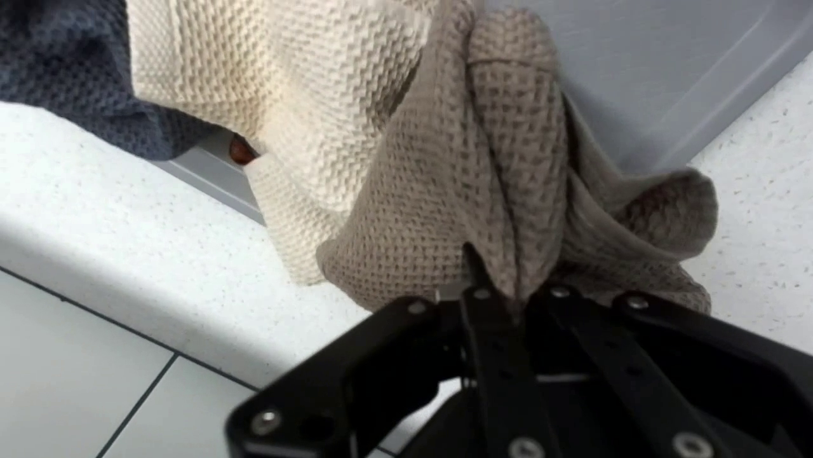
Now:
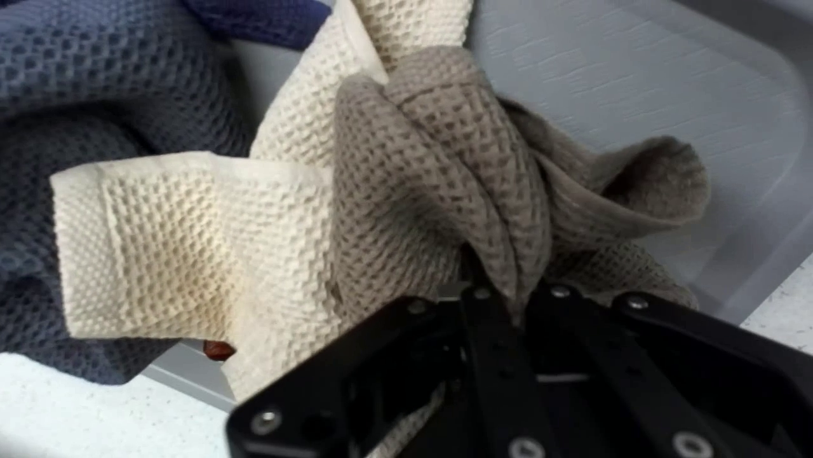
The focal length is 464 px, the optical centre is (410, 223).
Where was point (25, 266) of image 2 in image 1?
[95, 27]
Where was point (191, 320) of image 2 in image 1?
[231, 111]
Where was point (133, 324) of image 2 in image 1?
[184, 98]
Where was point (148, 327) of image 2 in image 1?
[195, 106]
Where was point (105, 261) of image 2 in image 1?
[166, 35]
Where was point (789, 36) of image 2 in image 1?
out of view
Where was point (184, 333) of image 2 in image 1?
[223, 122]
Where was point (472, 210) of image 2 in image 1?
moved
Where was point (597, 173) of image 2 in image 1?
moved
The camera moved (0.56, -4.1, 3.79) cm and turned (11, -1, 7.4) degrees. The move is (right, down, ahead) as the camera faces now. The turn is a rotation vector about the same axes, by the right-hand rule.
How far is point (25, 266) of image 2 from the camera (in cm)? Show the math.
In image 1: (95, 27)
Lens distortion: small
With the camera's turn undone = (95, 27) rotated by (-11, 1, -7.4) degrees = (107, 165)
Shift in y = 165 - 266 = -101 px
Pixels from centre = 165 - 223 = -58 px
Depth = (focal length × move down - pixels from centre × move ahead) / shift = (464 × (-4.1) - (-58) × 3.79) / (-101) = (-1902.4 - (-219.82)) / (-101) = -1682.58 / (-101) = 16.7 cm
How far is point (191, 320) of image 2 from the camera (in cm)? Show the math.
In image 1: (231, 111)
Lens distortion: small
With the camera's turn undone = (231, 111) rotated by (-11, 1, -7.4) degrees = (237, 225)
Shift in y = 225 - 320 = -95 px
Pixels from centre = 225 - 223 = 2 px
Depth = (focal length × move down - pixels from centre × move ahead) / shift = (464 × (-4.1) - 2 × 3.79) / (-95) = (-1902.4 - 7.58) / (-95) = -1909.98 / (-95) = 20.1 cm
